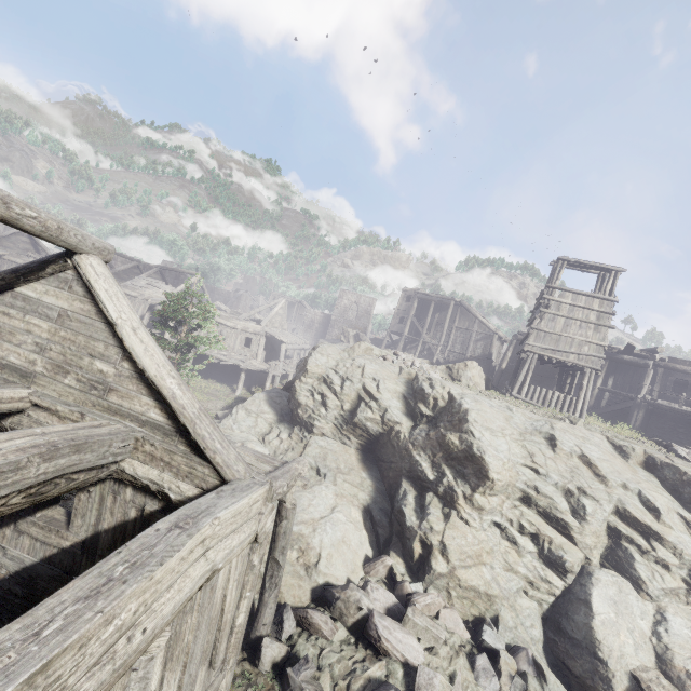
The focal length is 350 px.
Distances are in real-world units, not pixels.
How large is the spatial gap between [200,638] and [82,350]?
4.77m

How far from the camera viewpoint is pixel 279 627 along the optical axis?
26.5 ft

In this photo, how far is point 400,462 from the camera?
506 inches

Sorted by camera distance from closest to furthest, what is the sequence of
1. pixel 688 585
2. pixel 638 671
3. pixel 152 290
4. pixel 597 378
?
pixel 638 671
pixel 688 585
pixel 597 378
pixel 152 290

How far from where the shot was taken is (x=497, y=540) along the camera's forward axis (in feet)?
34.1

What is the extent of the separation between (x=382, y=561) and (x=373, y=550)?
111cm

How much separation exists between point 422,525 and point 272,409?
9.36m

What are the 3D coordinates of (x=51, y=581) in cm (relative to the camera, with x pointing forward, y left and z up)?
(599, 510, -409)

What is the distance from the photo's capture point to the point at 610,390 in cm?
2217

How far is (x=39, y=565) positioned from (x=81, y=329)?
4.17 m

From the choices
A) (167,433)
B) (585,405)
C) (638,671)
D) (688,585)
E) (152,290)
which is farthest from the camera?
(152,290)

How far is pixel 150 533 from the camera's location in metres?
3.29

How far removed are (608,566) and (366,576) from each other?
7400mm

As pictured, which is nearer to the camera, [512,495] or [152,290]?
[512,495]

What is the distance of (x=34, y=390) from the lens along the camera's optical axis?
19.4 feet

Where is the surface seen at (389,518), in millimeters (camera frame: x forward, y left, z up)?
(12164, -1540, -6101)

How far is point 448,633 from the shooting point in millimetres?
8523

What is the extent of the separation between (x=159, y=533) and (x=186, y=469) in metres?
2.03

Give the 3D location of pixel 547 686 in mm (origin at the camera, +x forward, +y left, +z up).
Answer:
(7746, -4539, -7637)

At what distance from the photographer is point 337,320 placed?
55.7m

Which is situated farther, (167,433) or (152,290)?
(152,290)

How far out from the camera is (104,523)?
576 centimetres

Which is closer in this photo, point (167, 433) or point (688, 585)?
point (167, 433)
